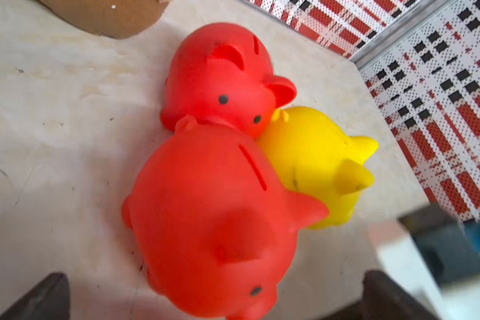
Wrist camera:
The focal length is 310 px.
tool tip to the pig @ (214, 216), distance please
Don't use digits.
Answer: Seven centimetres.
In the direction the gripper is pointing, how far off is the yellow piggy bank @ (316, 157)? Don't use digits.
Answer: Eighteen centimetres.
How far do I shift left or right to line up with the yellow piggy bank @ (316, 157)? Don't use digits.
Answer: Ten centimetres right.
